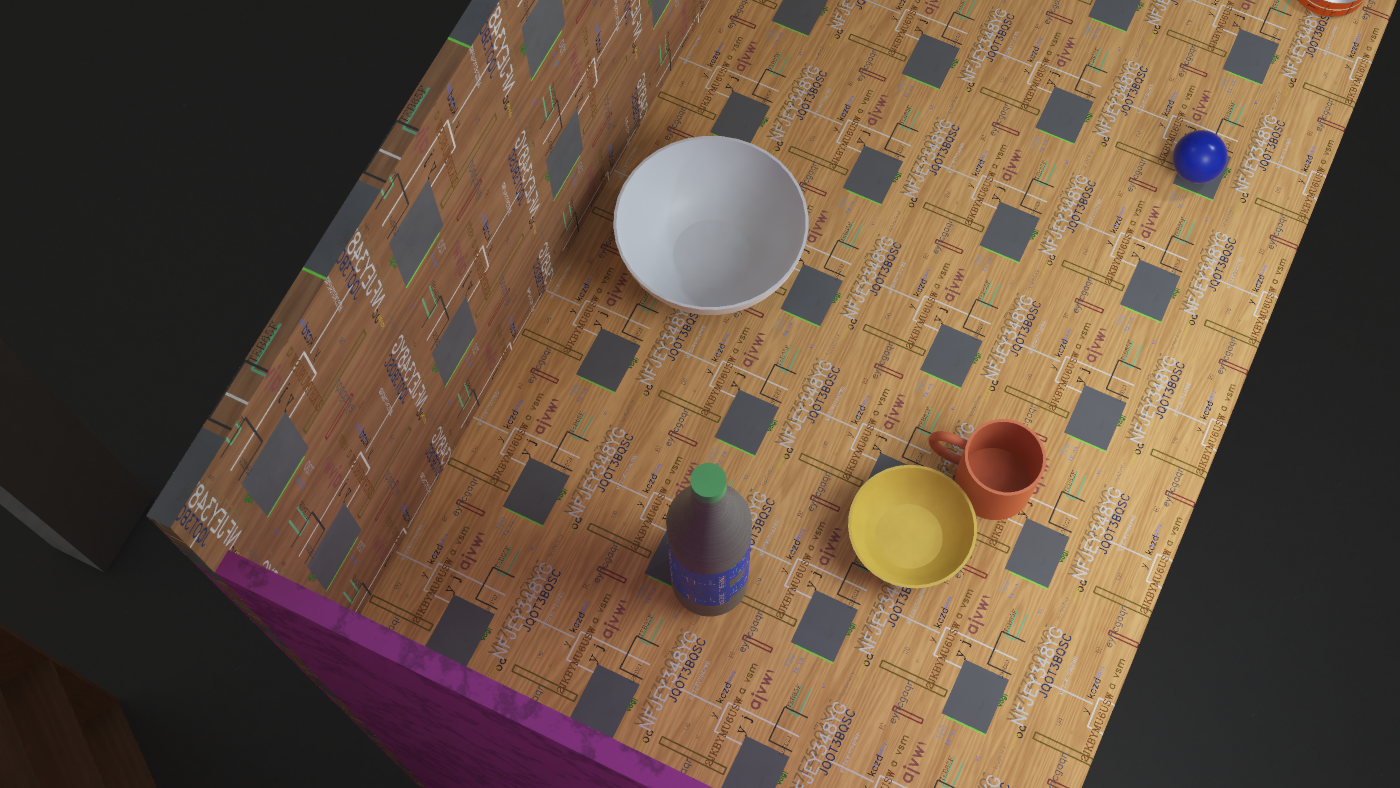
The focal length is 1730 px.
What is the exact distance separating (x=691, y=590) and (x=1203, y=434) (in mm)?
555

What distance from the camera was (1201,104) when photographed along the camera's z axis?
189.4 cm

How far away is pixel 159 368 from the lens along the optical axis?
2.745 meters

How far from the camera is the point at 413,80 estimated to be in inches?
115.65

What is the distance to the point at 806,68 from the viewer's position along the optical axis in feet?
6.283

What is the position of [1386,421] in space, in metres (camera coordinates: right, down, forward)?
(1.070, 0.043, 2.694)

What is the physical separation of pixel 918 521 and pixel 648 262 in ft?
1.277

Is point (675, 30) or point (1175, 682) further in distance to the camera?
point (1175, 682)

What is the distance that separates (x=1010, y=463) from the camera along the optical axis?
1737mm

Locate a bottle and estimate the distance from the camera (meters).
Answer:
[709, 543], 1.494 meters

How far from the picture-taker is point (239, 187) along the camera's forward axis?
112.76 inches

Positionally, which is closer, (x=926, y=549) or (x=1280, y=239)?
(x=926, y=549)

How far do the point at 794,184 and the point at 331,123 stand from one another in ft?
4.471

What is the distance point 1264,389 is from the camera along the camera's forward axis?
2715 millimetres

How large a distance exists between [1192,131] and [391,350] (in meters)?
0.899

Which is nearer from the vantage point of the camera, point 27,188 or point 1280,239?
point 1280,239

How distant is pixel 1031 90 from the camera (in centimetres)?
190.2

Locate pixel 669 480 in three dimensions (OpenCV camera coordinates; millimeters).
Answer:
(-31, 87, 1738)
